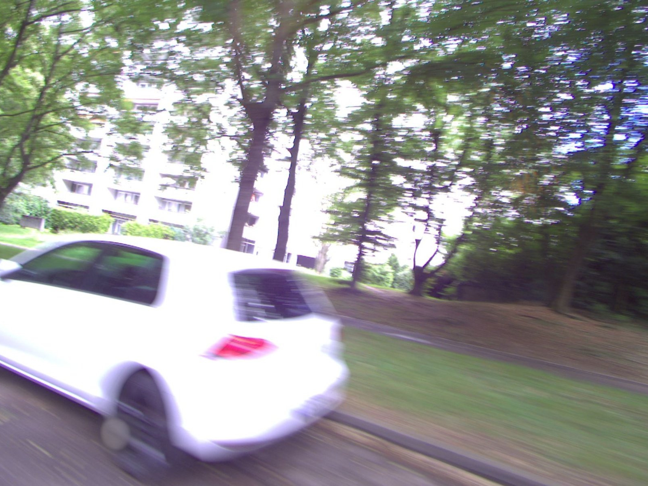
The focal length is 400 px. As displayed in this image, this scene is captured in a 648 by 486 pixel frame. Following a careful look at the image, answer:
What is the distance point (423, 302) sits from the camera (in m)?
14.8

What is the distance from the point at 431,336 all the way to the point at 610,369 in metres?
3.89

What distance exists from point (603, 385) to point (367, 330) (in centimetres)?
452

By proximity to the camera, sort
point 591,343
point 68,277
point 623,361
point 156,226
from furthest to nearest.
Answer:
1. point 156,226
2. point 591,343
3. point 623,361
4. point 68,277

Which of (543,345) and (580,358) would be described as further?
(543,345)

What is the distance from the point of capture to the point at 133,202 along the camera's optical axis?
46.0 metres

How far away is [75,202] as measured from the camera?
1841 inches

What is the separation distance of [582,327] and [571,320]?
658 mm

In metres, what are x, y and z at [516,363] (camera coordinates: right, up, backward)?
(3.98, -2.40, -8.42)

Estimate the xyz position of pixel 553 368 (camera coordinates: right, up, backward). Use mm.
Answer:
(4753, -2524, -8491)

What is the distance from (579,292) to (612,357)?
6700 millimetres

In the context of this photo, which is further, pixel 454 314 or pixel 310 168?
pixel 310 168

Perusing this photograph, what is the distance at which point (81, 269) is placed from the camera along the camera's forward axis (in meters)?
3.02

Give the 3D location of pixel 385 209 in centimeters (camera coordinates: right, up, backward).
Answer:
(300, 160, -1994)

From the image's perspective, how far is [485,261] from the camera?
18.5m

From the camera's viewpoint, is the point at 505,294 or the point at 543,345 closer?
the point at 543,345

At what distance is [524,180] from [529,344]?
161 inches

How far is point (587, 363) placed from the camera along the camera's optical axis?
379 inches

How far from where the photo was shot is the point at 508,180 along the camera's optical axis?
10.5 metres

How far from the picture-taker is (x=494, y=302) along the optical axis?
51.9 feet

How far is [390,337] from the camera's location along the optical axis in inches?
333

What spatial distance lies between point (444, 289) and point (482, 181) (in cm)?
1090

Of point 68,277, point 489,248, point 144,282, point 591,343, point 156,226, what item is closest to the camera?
point 144,282
